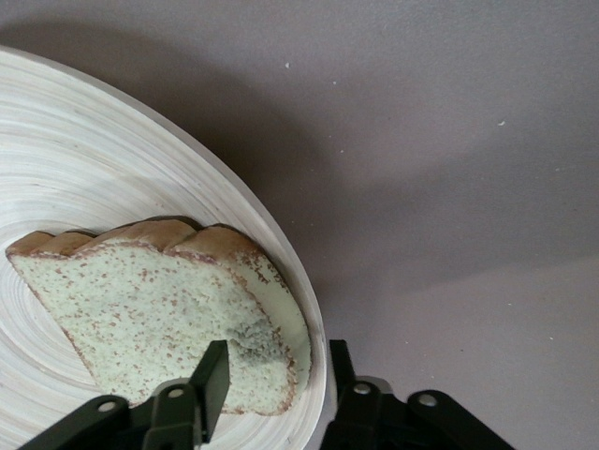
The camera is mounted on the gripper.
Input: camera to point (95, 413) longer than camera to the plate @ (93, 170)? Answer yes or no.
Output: No.
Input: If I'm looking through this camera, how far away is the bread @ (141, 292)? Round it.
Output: The distance from the camera to the bread @ (141, 292) comes out to 6 inches.
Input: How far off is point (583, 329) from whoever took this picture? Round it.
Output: From where the picture was taken, point (583, 329) is about 8 inches away.
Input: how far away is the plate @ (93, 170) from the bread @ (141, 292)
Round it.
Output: The vector from the bread @ (141, 292) to the plate @ (93, 170) has a length of 2 inches.
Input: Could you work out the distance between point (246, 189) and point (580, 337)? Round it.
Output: Point (246, 189) and point (580, 337) are 8 inches apart.
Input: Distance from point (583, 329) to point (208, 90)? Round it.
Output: Point (208, 90) and point (583, 329) are 9 inches apart.
